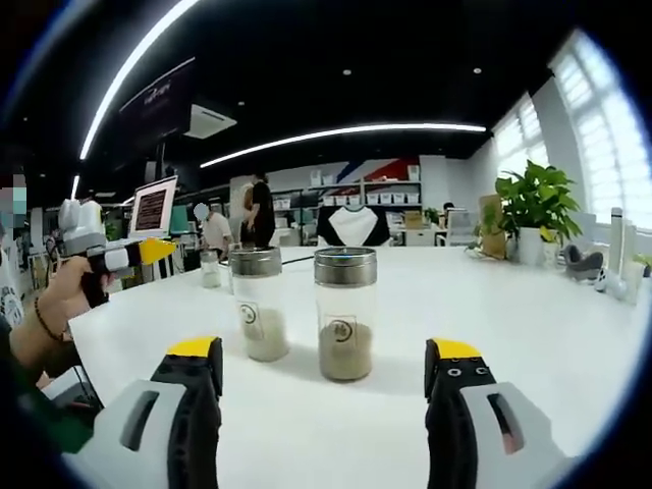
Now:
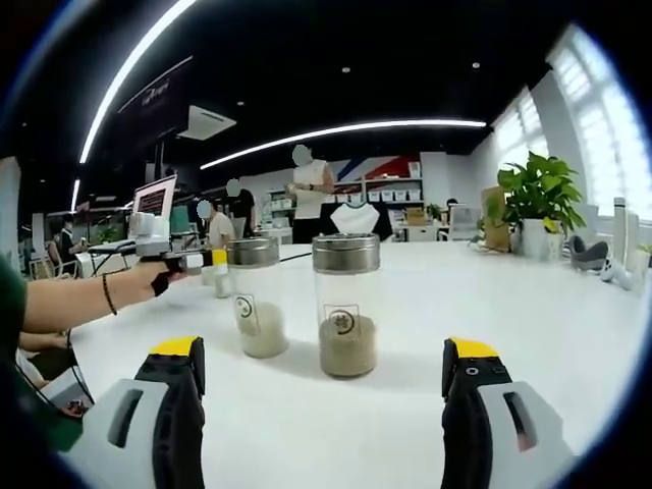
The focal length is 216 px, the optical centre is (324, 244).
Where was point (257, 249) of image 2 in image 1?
[260, 260]
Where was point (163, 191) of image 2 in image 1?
[164, 191]
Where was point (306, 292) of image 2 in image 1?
[305, 297]
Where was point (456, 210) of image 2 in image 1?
[454, 214]
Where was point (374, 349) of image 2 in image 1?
[370, 355]
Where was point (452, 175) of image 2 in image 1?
[451, 179]
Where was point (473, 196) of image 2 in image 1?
[471, 200]
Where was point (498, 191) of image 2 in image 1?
[495, 198]
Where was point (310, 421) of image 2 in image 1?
[310, 420]
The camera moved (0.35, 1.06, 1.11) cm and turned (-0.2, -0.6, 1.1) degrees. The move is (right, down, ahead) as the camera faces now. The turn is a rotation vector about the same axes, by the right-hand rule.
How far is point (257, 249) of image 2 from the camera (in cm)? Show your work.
In image 1: (260, 260)
Lens distortion: small
Without the rotation = (260, 260) rotated by (0.2, 0.6, -1.1) degrees = (263, 260)
Disparity in y = 260 - 249 = 11 px
Pixels from centre = 260 - 244 = 16 px
Depth = (focal length * move down - pixels from centre * move ahead) / disparity = (216 * 1.06 - 16 * 1.11) / 11 = (228.96 - 17.76) / 11 = 211.2 / 11 = 19.2 cm
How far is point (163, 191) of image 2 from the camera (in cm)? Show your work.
In image 1: (164, 191)
Lens distortion: too large to triangulate
Depth by eye: about 65.5 cm
